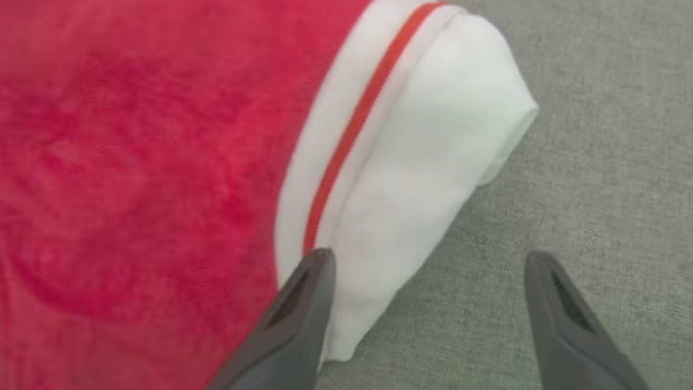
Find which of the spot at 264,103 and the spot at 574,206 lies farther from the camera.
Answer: spot at 574,206
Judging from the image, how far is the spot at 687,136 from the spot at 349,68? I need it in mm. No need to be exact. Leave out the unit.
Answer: 143
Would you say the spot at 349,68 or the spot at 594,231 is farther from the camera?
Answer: spot at 594,231
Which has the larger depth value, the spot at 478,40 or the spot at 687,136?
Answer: spot at 687,136
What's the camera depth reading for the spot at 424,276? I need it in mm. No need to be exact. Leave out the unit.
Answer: 158
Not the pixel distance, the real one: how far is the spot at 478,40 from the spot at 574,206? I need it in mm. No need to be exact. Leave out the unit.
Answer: 77
